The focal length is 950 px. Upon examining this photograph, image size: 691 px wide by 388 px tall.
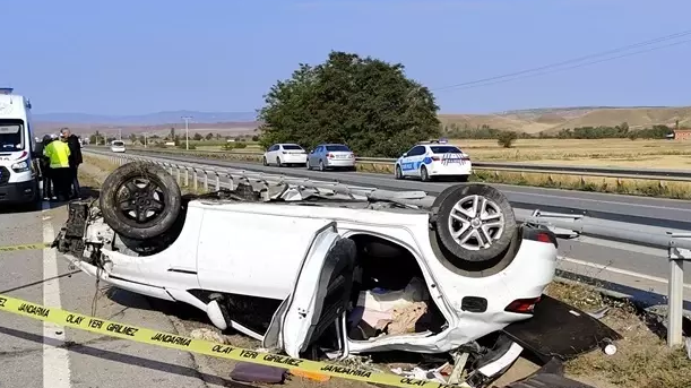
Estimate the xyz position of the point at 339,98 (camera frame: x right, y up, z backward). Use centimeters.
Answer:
(-36, 651, -6614)

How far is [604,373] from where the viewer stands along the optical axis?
255 inches

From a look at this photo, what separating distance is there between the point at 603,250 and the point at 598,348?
252 inches

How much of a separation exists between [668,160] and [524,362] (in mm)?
52282

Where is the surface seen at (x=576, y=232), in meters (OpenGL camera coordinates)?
(1.85, -0.31, -7.56)

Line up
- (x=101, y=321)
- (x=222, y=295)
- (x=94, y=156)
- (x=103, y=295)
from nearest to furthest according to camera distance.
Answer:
1. (x=101, y=321)
2. (x=222, y=295)
3. (x=103, y=295)
4. (x=94, y=156)

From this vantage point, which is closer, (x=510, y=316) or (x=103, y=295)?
(x=510, y=316)

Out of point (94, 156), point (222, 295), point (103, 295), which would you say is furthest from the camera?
point (94, 156)

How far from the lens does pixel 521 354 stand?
6659mm

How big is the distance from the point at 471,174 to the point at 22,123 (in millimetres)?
19888

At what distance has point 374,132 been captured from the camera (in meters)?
64.5

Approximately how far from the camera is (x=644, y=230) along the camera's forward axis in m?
6.96

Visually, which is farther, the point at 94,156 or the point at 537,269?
the point at 94,156

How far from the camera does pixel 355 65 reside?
66557mm

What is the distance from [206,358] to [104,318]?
5.17 feet

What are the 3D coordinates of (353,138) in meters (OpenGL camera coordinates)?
(0.56, 3.73, -64.93)

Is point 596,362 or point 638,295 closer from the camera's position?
point 596,362

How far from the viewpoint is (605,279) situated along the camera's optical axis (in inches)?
365

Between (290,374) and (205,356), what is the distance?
1044 mm

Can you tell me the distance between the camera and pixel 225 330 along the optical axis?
24.1 ft

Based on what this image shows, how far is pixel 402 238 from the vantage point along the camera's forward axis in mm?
6355

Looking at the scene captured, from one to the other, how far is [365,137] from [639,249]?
56644mm

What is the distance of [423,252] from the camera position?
20.6 feet
